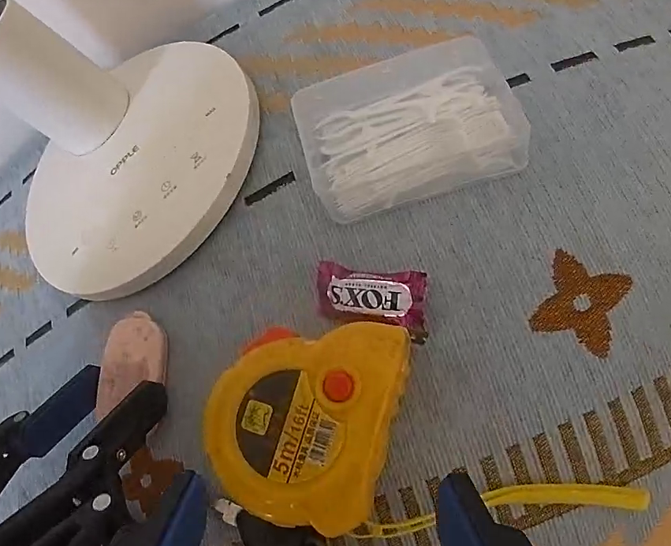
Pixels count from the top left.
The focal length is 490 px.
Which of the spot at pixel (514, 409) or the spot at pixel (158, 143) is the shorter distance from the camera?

the spot at pixel (514, 409)

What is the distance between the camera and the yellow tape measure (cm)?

approximately 15.1 cm

